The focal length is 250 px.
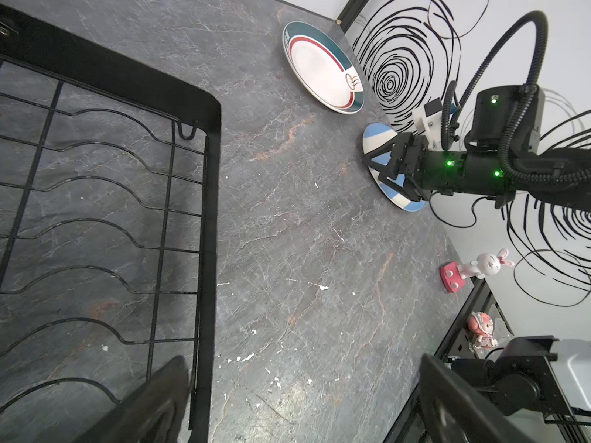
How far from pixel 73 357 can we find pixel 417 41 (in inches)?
30.64

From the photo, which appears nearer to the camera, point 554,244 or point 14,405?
point 14,405

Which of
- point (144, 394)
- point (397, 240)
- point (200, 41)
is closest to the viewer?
point (144, 394)

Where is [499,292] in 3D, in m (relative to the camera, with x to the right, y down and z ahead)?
(0.493, 0.160, 0.575)

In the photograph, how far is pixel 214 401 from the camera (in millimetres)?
223

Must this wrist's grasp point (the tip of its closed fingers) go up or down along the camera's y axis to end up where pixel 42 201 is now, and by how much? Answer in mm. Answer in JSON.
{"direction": "up", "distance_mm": 67}

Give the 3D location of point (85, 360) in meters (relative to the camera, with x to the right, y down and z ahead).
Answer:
(-0.156, 0.097, 0.189)

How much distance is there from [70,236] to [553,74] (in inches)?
28.99

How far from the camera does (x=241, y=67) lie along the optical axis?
1.290 feet

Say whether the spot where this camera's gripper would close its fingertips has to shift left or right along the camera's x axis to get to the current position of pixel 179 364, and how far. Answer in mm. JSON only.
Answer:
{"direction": "left", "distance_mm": 43}

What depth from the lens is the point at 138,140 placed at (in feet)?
0.865

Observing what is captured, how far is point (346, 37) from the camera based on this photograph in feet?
2.302

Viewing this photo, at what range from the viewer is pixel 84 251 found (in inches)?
8.26

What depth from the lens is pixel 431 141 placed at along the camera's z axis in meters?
0.386

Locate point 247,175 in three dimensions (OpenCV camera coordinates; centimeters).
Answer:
(-6.2, -5.6, 32.7)

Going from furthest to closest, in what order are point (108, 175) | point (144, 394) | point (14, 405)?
point (108, 175) → point (14, 405) → point (144, 394)

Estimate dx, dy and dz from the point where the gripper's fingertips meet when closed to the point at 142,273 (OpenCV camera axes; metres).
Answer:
(-0.138, -0.008, 0.133)

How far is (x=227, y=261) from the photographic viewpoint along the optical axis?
0.273 meters

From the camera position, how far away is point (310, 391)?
27.2cm

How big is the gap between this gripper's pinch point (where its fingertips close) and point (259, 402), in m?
0.191

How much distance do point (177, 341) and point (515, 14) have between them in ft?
2.384

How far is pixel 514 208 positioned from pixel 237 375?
2.034 ft

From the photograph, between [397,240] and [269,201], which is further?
[397,240]

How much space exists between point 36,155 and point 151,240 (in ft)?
0.323

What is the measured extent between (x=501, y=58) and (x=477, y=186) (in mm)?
342

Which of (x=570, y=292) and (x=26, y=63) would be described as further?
(x=570, y=292)

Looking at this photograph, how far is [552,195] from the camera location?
0.261 metres
